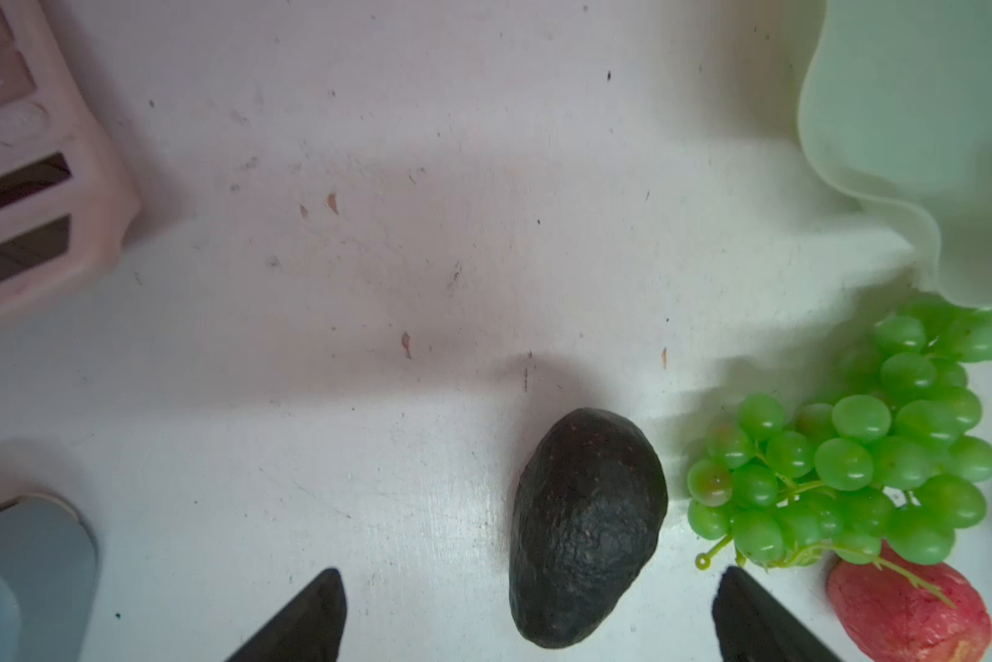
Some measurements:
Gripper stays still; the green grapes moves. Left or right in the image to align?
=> left
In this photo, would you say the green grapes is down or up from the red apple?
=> up
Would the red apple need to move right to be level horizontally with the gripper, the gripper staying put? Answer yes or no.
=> no
